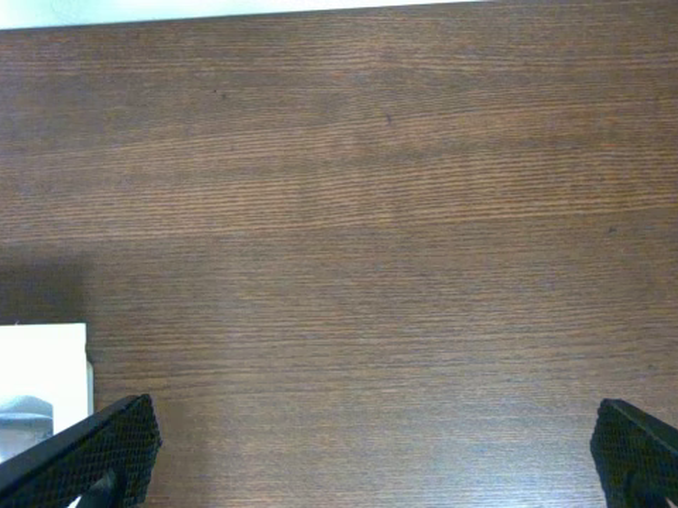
Please tell me if, in the camera image, the end effector must shift up or down to be aimed at the spoon. Answer in JSON.
Answer: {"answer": "down"}
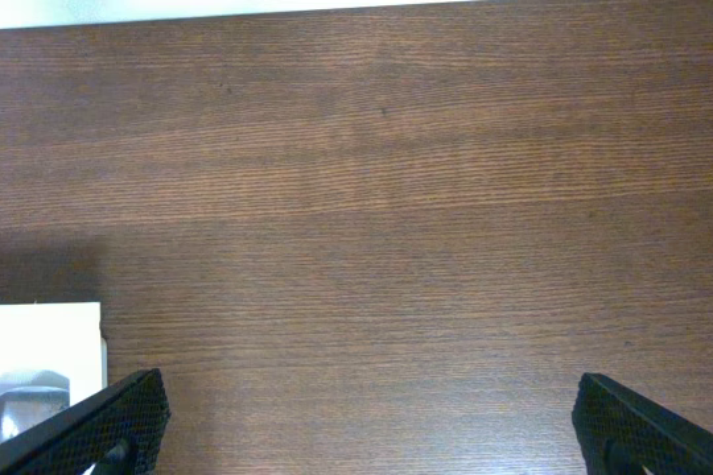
Please tell me if, in the camera image, the end effector must shift up or down to be aimed at the spoon. Answer in JSON.
Answer: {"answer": "down"}
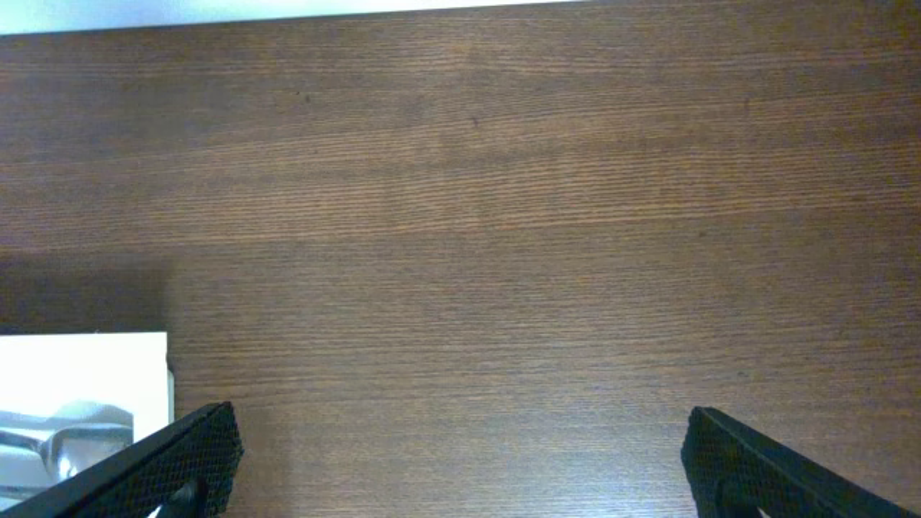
Please tell me if, in the camera image, the end effector must shift up or down to be aimed at the spoon located at (81, 443). Answer in JSON.
Answer: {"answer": "down"}
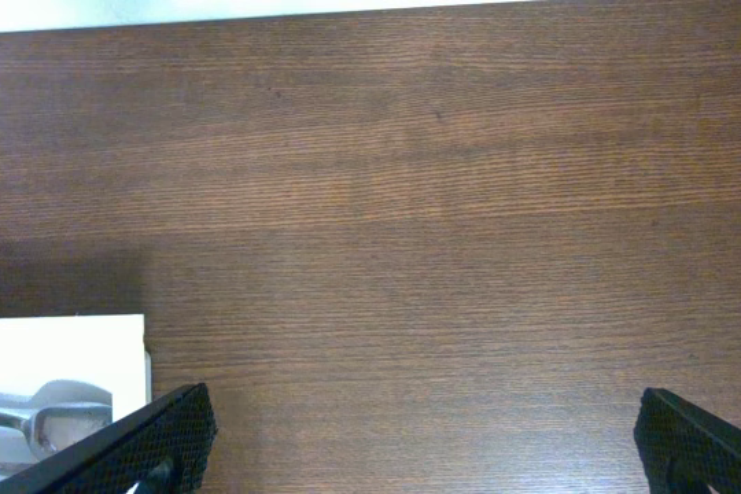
Please tell me if, in the camera image, the end effector must shift up or down to be aimed at the spoon located at (62, 423). Answer in JSON.
Answer: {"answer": "down"}
